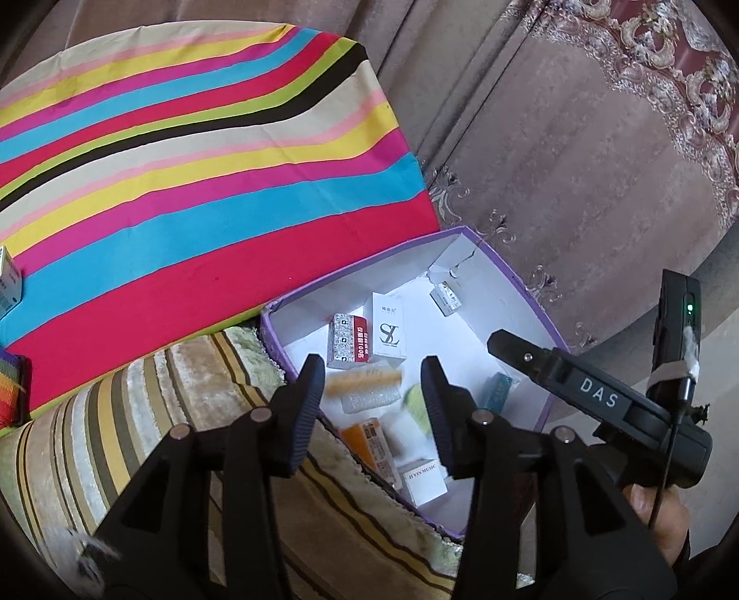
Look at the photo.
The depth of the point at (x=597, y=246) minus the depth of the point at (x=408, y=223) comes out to 34.6 centimetres.
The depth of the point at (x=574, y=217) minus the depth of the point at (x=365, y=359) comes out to 41.5 centimetres.
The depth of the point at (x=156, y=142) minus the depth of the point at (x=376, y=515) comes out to 15.6 centimetres.
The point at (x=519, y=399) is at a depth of 33.5 centimetres.
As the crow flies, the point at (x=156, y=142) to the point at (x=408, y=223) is 36.3 centimetres.
